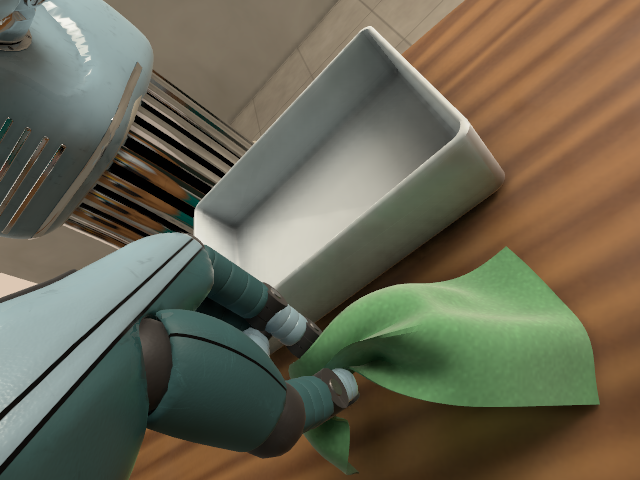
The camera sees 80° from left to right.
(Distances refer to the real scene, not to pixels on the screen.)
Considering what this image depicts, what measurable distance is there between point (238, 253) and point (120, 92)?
33.5 centimetres

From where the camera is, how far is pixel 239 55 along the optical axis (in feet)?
7.988

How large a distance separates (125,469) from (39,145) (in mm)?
509

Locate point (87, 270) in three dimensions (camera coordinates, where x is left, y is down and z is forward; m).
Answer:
(0.051, 0.007, 0.084)

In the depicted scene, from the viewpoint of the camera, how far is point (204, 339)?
0.078 m

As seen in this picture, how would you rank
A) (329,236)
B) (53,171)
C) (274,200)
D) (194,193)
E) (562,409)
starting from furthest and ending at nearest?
(194,193) > (53,171) > (274,200) > (329,236) > (562,409)

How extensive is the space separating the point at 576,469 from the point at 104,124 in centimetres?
55.4

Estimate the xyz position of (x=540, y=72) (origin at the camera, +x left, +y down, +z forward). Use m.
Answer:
(-0.128, -0.097, 0.220)

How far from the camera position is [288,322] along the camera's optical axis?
0.142 m

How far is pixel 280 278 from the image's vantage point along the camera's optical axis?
0.985 feet

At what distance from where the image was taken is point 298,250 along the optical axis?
300mm

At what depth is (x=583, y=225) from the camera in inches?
6.71

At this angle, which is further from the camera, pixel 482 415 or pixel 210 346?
pixel 482 415

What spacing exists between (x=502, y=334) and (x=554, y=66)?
16.8 cm

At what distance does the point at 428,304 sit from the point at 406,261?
0.084 metres

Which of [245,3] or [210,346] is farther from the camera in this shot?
[245,3]

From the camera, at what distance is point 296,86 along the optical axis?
2.232 meters

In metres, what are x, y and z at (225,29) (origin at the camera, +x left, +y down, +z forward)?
(0.576, -1.284, 2.315)

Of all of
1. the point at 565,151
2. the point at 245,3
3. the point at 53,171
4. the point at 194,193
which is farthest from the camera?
the point at 245,3

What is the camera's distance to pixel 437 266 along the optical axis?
21.3 cm

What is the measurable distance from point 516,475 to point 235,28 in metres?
2.646

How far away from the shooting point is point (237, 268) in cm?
13.1

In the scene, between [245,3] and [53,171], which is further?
[245,3]
